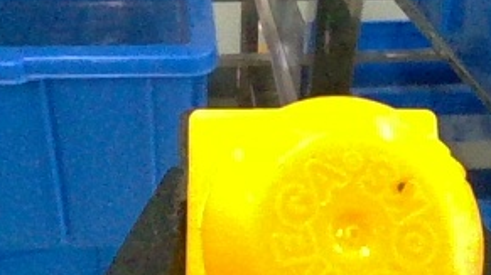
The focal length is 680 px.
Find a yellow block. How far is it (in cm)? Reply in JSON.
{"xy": [336, 237], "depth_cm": 6.7}
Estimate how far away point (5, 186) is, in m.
0.464
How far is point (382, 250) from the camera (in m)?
0.065
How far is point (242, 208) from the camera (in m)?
0.069
